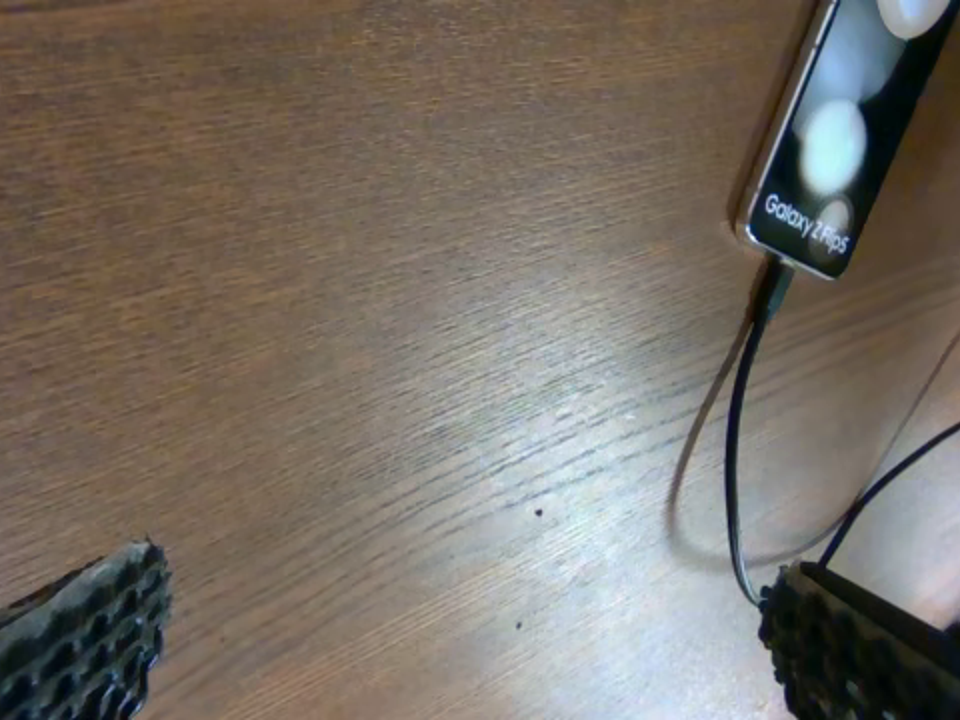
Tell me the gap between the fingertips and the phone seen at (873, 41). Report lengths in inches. 9.9
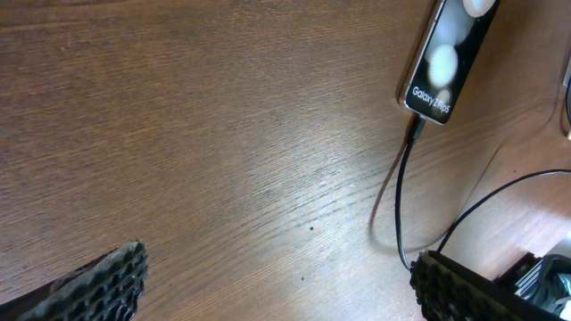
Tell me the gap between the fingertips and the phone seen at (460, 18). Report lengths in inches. 9.9
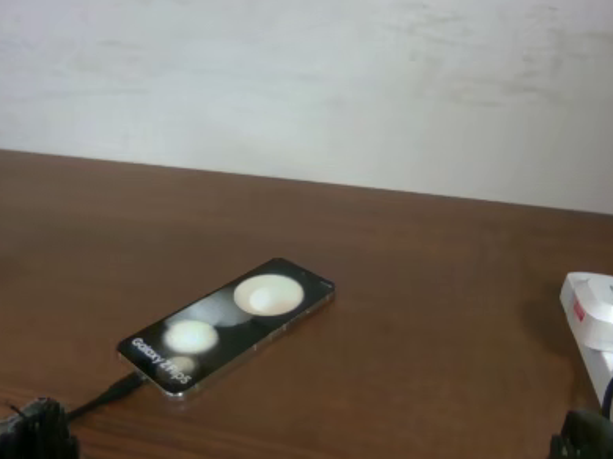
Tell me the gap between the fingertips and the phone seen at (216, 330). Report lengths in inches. 11.2
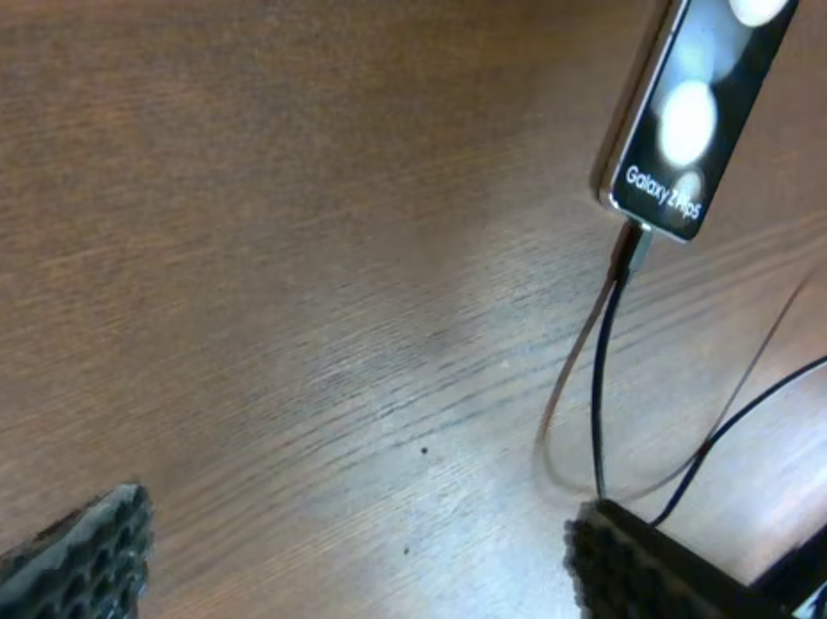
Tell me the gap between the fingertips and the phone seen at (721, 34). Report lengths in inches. 9.9
